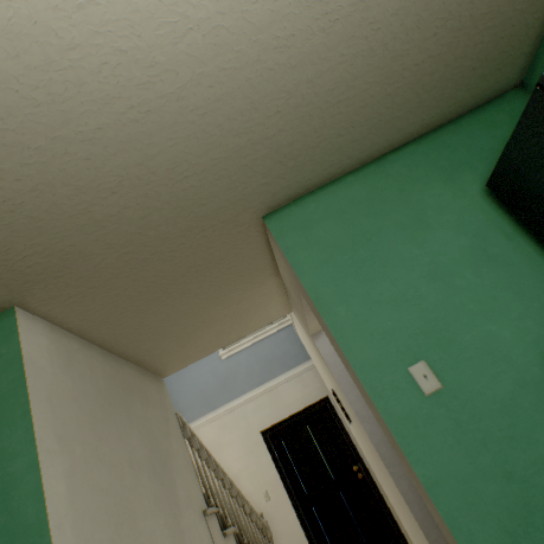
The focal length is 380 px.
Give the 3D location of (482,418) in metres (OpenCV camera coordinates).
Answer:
(0.83, 0.58, 1.47)

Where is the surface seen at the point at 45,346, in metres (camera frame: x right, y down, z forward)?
(-1.12, 0.37, 1.85)

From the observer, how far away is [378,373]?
1.61m

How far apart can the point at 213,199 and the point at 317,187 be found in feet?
2.00

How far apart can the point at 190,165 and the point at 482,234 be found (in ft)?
4.59

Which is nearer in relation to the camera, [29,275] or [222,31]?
[222,31]

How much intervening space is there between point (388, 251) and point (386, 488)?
220 cm

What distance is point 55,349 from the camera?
1920 mm

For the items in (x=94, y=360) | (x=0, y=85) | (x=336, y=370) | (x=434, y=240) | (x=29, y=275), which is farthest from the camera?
(x=336, y=370)

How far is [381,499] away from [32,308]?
4.78 m

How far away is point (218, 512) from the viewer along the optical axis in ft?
9.85

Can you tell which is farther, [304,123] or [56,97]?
[304,123]

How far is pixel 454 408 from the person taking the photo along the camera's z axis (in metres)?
1.50

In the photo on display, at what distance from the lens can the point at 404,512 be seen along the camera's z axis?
2.56 metres

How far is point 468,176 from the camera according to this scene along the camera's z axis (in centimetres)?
200

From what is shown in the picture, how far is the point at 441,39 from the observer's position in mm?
1697

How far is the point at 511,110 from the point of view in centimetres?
215

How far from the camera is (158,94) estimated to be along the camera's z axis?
133 cm

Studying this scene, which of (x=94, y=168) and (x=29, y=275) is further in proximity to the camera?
(x=29, y=275)

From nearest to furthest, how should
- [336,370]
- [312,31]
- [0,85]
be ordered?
[0,85] < [312,31] < [336,370]

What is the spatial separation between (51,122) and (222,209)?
830 mm

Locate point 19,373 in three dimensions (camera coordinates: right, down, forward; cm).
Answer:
(-109, 44, 162)

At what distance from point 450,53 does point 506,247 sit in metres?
0.92
